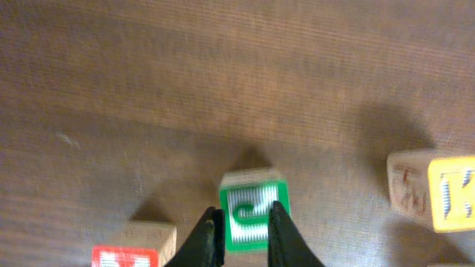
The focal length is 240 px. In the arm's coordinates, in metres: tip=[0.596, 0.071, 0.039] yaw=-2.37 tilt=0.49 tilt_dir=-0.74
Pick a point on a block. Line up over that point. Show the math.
Block: at (251, 188)
Going straight down, the gripper lands at: (236, 210)
Offset right in the image ≈ 0.006 m
Offset up in the image ≈ 0.010 m
Image right, in the arm's axes = (cos(yaw), sin(yaw)) = (cos(-2.37), sin(-2.37)) = (-0.717, -0.697)
Image up, in the arm's axes = (-sin(yaw), cos(yaw)) = (0.697, -0.717)
Move = offset right × image right + offset up × image up = 0.006 × (-0.717, -0.697) + 0.010 × (0.697, -0.717) = (0.003, -0.011) m
Goal = tip + move = (0.596, 0.071) + (0.003, -0.011) = (0.599, 0.060) m
Length of the move = √(0.003² + (-0.011)²) = 0.011 m
Lined up before moving (within 0.02 m)? 0.011 < 0.02, so yes
